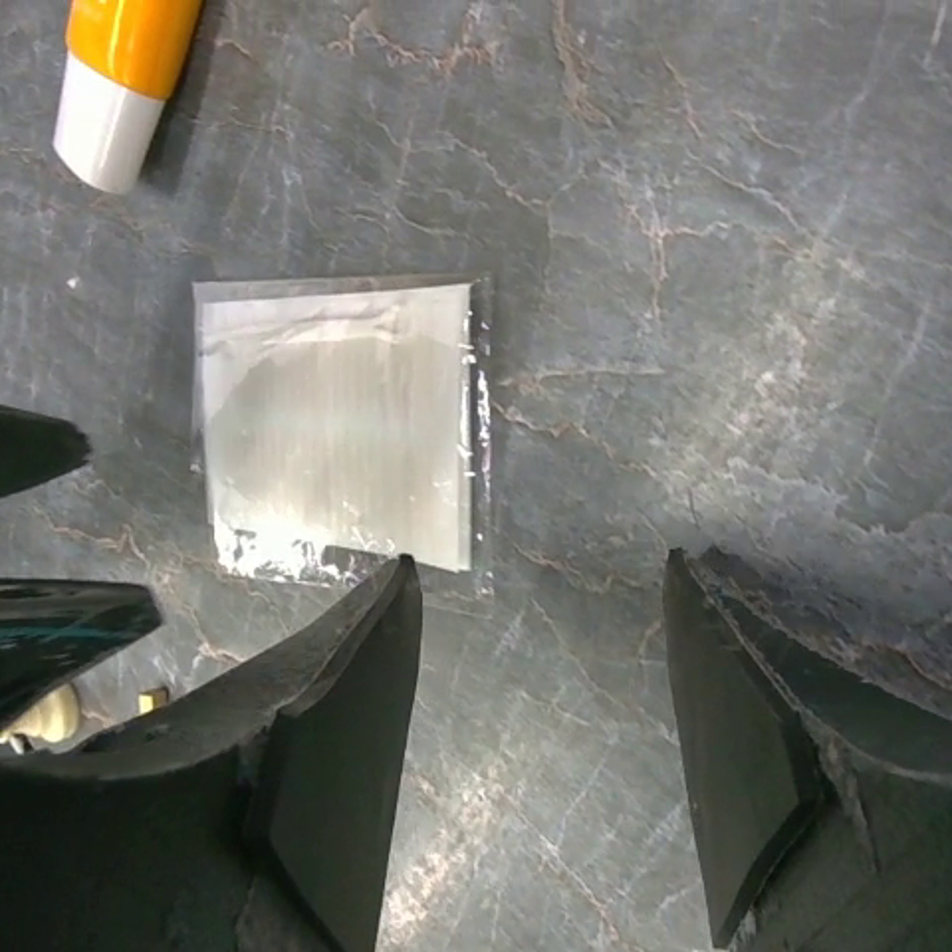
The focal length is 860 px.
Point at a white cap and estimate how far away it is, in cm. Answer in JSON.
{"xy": [108, 118], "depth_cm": 21.5}
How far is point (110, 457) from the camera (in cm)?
26.0
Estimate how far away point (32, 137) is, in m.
0.272
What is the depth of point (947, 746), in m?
0.070
